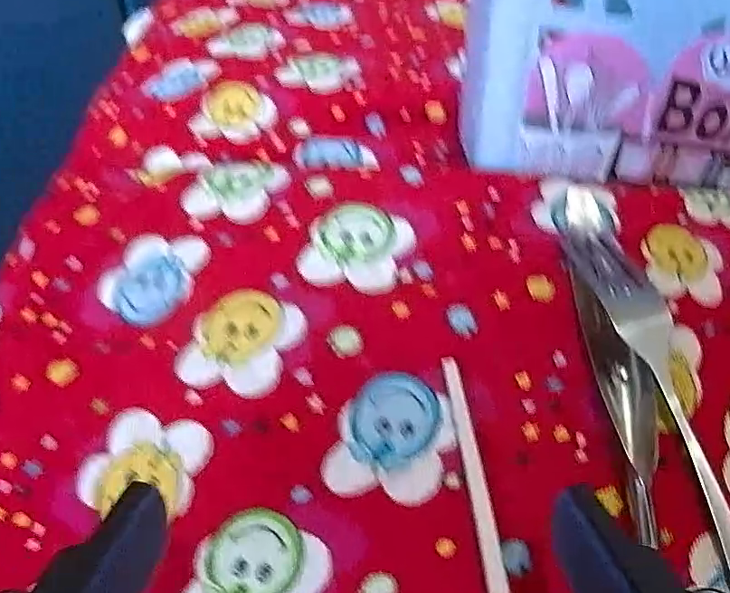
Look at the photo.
<question>Is point 66,364 out past 100 millimetres from the camera?</question>
<answer>yes</answer>
<question>Tell me the distance between the camera and point 573,367. In mm, please. Digits only.</question>
<answer>164</answer>
<question>What's the camera depth reading for point 728,263 (mm)? Digits only.</question>
<answer>187</answer>
<question>How much is the distance from point 650,235 to point 728,263 (mm)? Digits only.</question>
<answer>35</answer>
<question>How far does the camera sit from point 604,327 (mm)? Digits only.</question>
<answer>162</answer>
<question>Give me the depth of point 681,310. In mm, please. Digits only.</question>
<answer>174</answer>
